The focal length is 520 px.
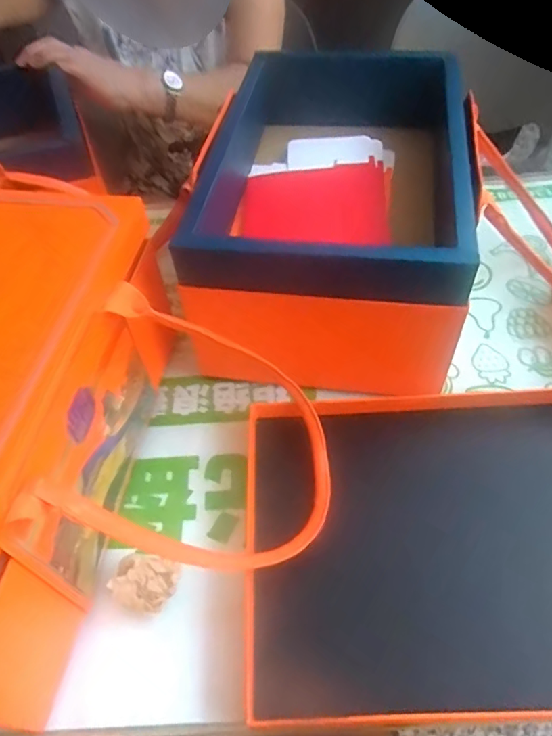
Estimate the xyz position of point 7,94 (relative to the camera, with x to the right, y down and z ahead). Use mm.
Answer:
(-326, -332, 632)

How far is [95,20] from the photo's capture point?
80.9cm

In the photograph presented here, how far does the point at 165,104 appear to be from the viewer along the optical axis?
2.404 feet

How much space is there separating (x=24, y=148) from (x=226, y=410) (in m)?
0.388

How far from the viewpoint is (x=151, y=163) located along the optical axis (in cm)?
100.6

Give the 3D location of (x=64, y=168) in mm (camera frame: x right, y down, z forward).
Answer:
(-257, -242, 633)

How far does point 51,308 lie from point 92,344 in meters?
0.036

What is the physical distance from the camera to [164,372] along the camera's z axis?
537 millimetres

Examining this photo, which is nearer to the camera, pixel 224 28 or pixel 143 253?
pixel 143 253

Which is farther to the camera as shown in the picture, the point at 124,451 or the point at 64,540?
the point at 124,451

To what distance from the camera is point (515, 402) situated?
45.7 centimetres

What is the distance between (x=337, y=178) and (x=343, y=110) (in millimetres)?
125

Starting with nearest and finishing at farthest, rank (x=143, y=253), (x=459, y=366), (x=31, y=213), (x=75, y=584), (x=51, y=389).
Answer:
(x=51, y=389) < (x=75, y=584) < (x=31, y=213) < (x=143, y=253) < (x=459, y=366)

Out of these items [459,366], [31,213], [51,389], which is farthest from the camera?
[459,366]

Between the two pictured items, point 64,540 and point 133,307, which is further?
point 133,307

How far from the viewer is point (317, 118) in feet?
2.058

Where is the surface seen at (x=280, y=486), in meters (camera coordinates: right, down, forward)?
(0.004, 0.099, 0.435)

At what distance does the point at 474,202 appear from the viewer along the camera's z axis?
1.359 ft

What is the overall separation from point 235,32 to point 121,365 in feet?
2.115

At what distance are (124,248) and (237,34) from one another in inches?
22.92

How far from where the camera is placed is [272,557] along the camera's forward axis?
37.4 cm

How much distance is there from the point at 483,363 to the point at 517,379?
0.115 ft

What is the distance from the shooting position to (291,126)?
2.009ft
